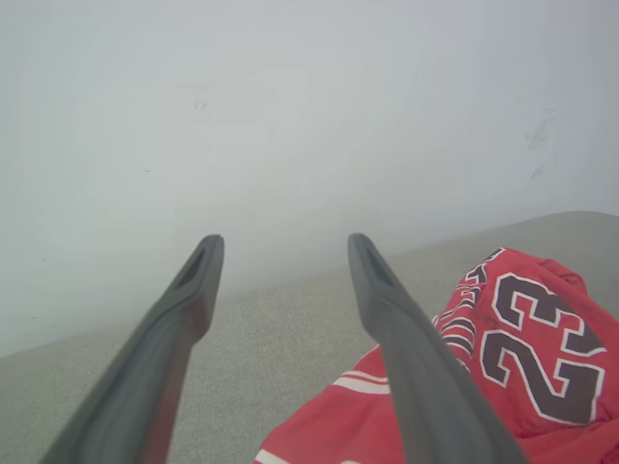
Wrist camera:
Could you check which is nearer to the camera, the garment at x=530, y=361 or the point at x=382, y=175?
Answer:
garment at x=530, y=361
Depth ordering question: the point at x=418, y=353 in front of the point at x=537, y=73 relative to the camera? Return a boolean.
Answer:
true
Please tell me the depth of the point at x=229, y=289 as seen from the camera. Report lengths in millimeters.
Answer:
624
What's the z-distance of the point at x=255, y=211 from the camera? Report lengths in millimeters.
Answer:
586
